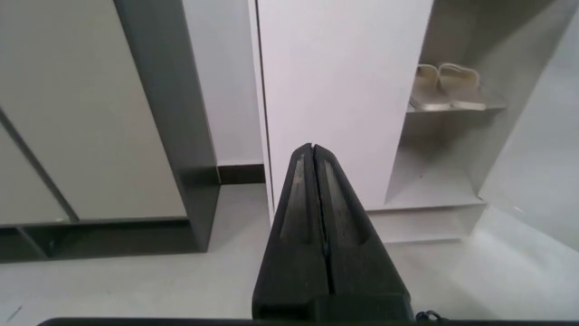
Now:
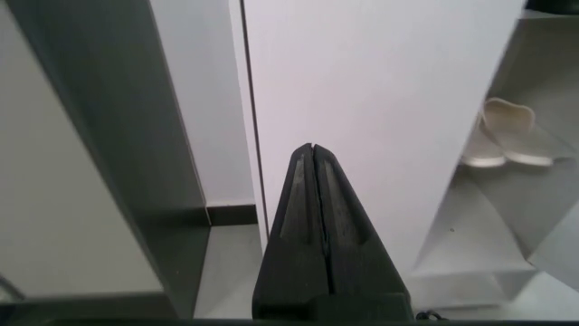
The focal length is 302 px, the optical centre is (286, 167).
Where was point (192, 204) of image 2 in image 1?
[208, 158]
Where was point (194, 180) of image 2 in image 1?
[210, 140]
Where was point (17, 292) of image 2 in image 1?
[76, 216]
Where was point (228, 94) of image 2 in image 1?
[239, 65]
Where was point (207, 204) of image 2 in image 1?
[218, 163]
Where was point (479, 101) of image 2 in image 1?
[419, 53]
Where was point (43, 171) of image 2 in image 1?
[112, 104]
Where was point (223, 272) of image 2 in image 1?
[232, 218]
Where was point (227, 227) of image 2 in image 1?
[235, 185]
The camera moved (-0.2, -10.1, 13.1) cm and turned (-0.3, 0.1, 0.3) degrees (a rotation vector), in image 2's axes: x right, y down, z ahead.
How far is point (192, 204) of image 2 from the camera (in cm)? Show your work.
Match in image 1: (208, 158)
Lens distortion: small
Without the rotation = (208, 158) rotated by (0.3, -0.1, -0.3) degrees = (207, 157)
Shift in y = 157 - 204 = -47 px
Pixels from centre = 157 - 167 = -10 px
Depth = (focal length * move down - pixels from centre * move ahead) / shift = (302 * (-10.1) - (-10) * 13.1) / (-47) = (-3050.2 - (-131)) / (-47) = -2919.2 / (-47) = 62.1 cm
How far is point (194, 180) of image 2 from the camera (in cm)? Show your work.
Match in image 1: (210, 140)
Lens distortion: small
Without the rotation = (210, 140) rotated by (0.3, -0.1, -0.3) degrees = (209, 139)
Shift in y = 139 - 180 = -41 px
Pixels from centre = 139 - 167 = -28 px
Depth = (focal length * move down - pixels from centre * move ahead) / shift = (302 * (-10.1) - (-28) * 13.1) / (-41) = (-3050.2 - (-366.8)) / (-41) = -2683.4 / (-41) = 65.4 cm
